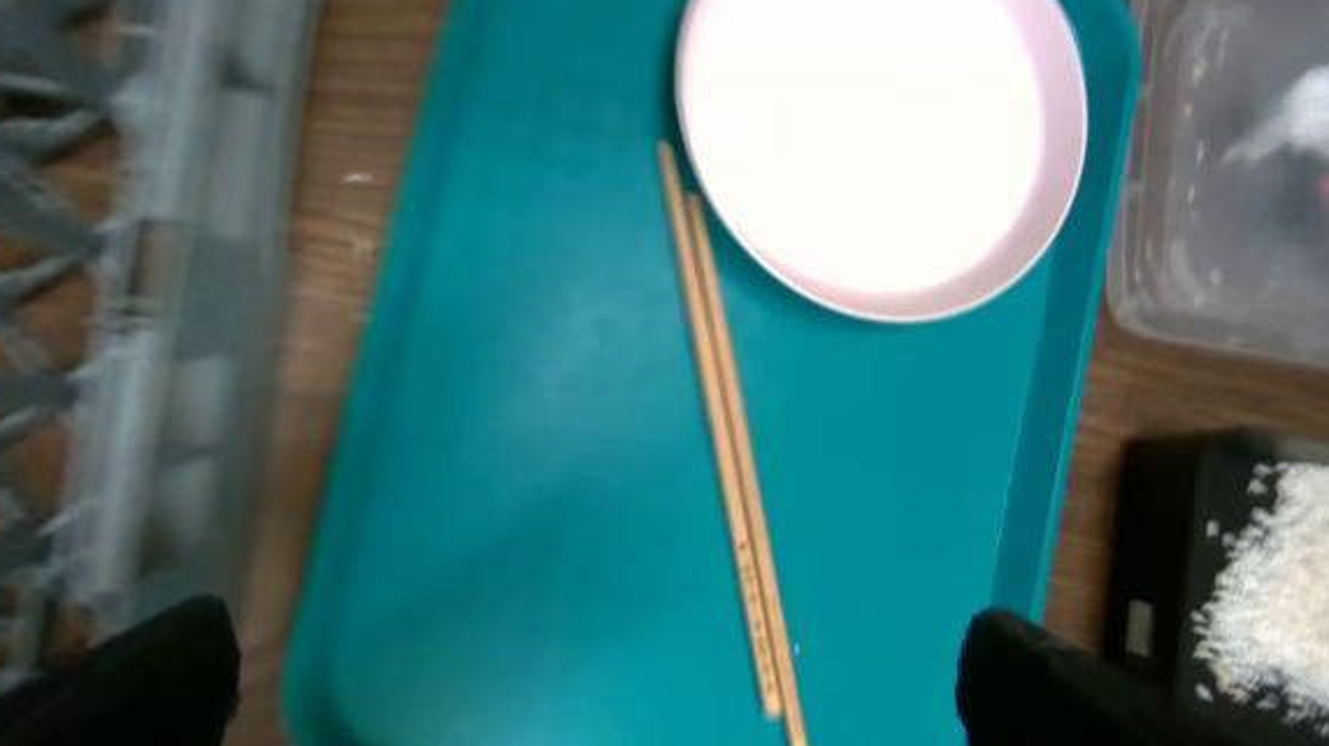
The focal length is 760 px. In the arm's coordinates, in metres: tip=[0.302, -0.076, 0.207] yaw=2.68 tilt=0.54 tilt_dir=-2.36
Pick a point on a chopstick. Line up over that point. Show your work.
Chopstick: at (772, 649)
Going straight down, the gripper lands at: (496, 485)
Error right in the image: about 0.116 m
Error up in the image: about -0.070 m
Image right, in the arm's axes = (cos(yaw), sin(yaw)) = (cos(2.68), sin(2.68)) = (-0.895, 0.445)
Image up, in the arm's axes = (-sin(yaw), cos(yaw)) = (-0.445, -0.895)
Move = error right * image right + error up * image up = 0.116 * (-0.895, 0.445) + (-0.070) * (-0.445, -0.895) = (-0.073, 0.114) m
Goal = tip + move = (0.302, -0.076) + (-0.073, 0.114) = (0.229, 0.038) m
Length of the move = sqrt((-0.073)^2 + 0.114^2) = 0.135 m
Already lined up (within 0.02 m)? 0.135 >= 0.02, so no
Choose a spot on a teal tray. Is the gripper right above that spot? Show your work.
Teal tray: at (519, 651)
Going straight down, the gripper lands at: (496, 485)
Error right in the image: about 0.011 m
Error up in the image: about -0.066 m
Image right, in the arm's axes = (cos(yaw), sin(yaw)) = (cos(2.68), sin(2.68)) = (-0.895, 0.445)
Image up, in the arm's axes = (-sin(yaw), cos(yaw)) = (-0.445, -0.895)
Move = error right * image right + error up * image up = 0.011 * (-0.895, 0.445) + (-0.066) * (-0.445, -0.895) = (0.020, 0.064) m
Goal = tip + move = (0.302, -0.076) + (0.020, 0.064) = (0.322, -0.012) m
Length of the move = sqrt(0.020^2 + 0.064^2) = 0.067 m
Lined up (within 0.02 m)? 0.067 >= 0.02, so no
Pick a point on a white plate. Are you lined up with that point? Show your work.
White plate: at (881, 77)
Going straight down, the gripper lands at: (496, 485)
Error right in the image: about 0.166 m
Error up in the image: about 0.178 m
Image right, in the arm's axes = (cos(yaw), sin(yaw)) = (cos(2.68), sin(2.68)) = (-0.895, 0.445)
Image up, in the arm's axes = (-sin(yaw), cos(yaw)) = (-0.445, -0.895)
Move = error right * image right + error up * image up = 0.166 * (-0.895, 0.445) + 0.178 * (-0.445, -0.895) = (-0.228, -0.085) m
Goal = tip + move = (0.302, -0.076) + (-0.228, -0.085) = (0.074, -0.161) m
Length of the move = sqrt((-0.228)^2 + (-0.085)^2) = 0.243 m
Lined up (within 0.02 m)? 0.243 >= 0.02, so no
